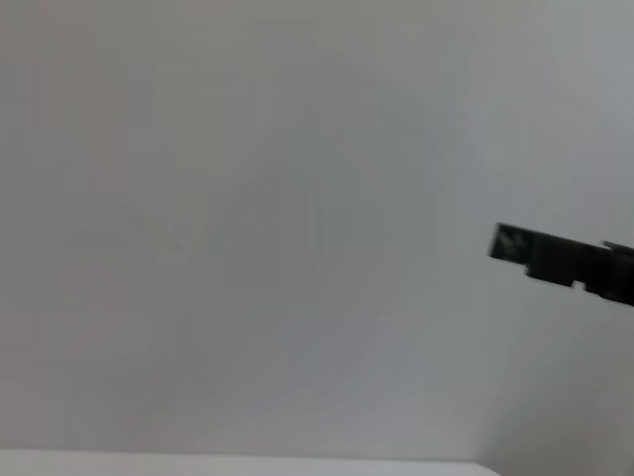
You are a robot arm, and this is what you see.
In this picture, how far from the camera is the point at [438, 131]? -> about 0.478 meters
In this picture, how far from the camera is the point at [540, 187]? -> about 0.580 meters
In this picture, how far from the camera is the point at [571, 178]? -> about 0.603 meters
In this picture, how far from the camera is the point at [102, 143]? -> about 0.329 meters
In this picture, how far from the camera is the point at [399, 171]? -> about 0.470 meters
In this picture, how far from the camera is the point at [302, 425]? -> about 0.506 meters
